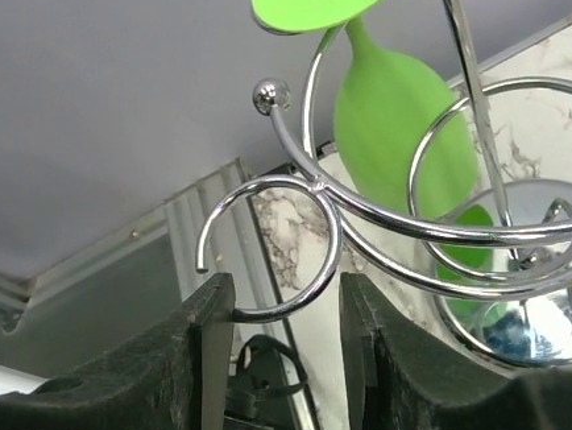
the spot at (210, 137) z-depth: 50 centimeters.
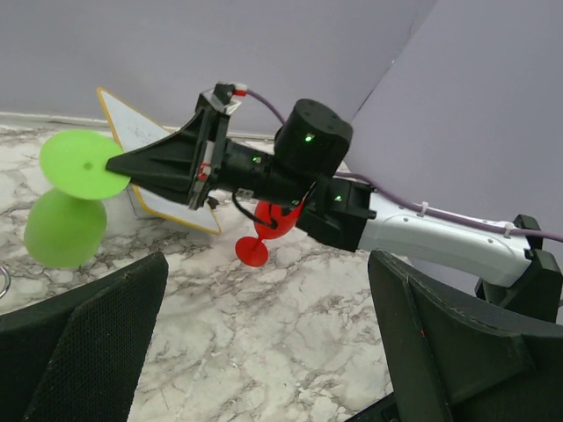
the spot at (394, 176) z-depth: 104 centimeters.
